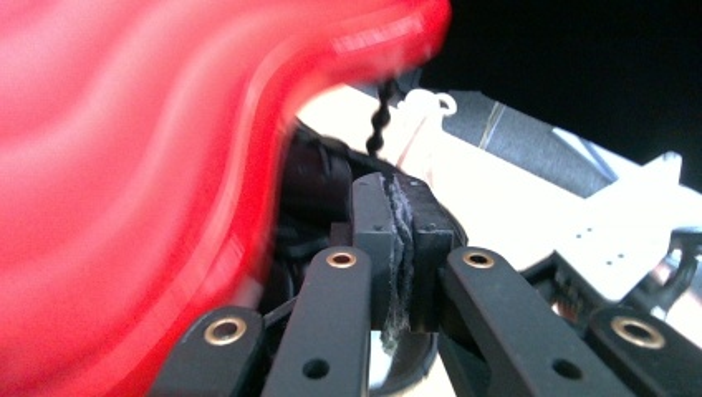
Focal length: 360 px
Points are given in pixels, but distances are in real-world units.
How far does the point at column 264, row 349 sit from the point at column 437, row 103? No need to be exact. Around 483 millimetres, point to point.
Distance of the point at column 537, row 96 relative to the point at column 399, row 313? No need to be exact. I'd say 1322 millimetres.
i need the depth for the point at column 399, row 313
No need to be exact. 89 millimetres, roughly.
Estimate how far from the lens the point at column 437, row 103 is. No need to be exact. It's about 496 millimetres away.
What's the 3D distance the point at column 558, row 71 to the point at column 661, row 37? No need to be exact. roughly 253 millimetres
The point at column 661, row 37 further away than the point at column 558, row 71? no
